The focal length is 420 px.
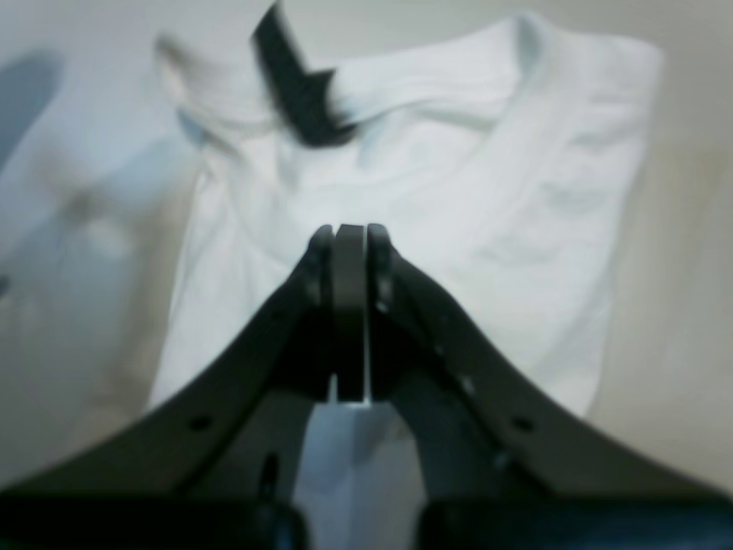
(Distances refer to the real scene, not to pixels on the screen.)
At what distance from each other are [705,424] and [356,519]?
155 mm

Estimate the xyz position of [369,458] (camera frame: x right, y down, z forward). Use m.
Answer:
(0.002, 0.078, 0.177)

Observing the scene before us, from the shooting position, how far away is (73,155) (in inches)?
8.01

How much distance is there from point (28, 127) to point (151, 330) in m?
0.12

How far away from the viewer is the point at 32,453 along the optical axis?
7.57 inches

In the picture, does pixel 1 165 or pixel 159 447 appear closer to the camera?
pixel 159 447

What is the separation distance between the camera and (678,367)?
175mm

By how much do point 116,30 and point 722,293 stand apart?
0.31 metres

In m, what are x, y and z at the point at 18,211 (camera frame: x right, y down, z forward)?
(-0.163, -0.030, 0.202)

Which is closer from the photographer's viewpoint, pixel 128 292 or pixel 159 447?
pixel 159 447

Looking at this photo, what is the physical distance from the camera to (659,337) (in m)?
0.18

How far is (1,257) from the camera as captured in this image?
201 mm

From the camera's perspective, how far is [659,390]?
0.17 metres

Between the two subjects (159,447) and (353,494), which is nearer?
(159,447)

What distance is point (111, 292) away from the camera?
19.8cm

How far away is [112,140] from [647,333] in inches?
10.25

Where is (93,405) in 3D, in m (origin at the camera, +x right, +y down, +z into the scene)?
(-0.123, 0.059, 0.193)

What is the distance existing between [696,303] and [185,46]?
0.26 metres

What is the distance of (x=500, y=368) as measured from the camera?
69 millimetres

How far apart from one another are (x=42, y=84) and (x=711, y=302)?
1.072ft

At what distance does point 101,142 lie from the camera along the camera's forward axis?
8.00 inches
